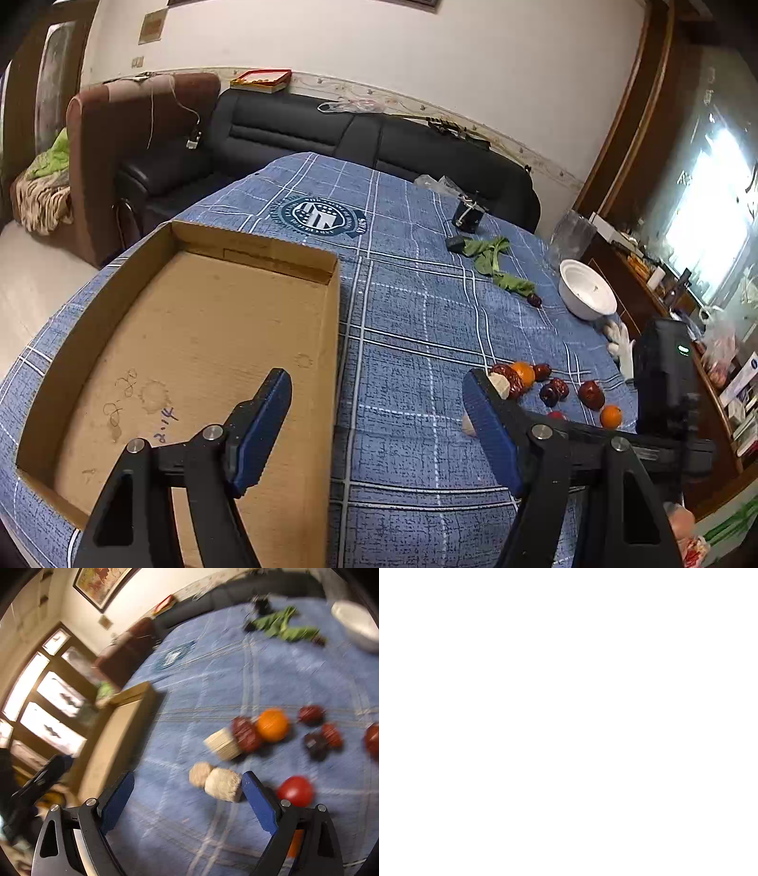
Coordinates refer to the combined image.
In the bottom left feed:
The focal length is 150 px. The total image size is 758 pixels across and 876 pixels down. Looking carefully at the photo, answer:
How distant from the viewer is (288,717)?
0.128m

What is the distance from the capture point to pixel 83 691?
2557mm

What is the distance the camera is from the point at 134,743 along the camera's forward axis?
237 mm

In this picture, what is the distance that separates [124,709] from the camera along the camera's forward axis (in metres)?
0.358

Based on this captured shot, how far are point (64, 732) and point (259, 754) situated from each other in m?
3.531

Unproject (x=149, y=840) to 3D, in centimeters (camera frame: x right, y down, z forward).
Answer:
(-4.5, 13.0, 13.5)

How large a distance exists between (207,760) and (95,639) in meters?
3.395

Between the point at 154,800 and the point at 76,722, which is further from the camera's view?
the point at 76,722

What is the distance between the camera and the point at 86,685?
2.589m

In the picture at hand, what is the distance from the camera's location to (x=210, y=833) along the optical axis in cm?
11.1

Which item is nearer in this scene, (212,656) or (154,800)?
(154,800)

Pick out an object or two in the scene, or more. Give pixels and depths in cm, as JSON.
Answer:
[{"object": "red tomato", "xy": [296, 790], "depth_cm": 7.5}]

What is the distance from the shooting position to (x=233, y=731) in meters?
0.136

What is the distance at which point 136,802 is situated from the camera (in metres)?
0.179

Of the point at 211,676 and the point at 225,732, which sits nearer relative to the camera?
the point at 225,732

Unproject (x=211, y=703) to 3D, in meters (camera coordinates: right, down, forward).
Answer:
(0.033, -0.039, 0.200)

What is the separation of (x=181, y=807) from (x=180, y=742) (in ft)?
0.281

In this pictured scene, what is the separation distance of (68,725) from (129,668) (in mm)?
2240
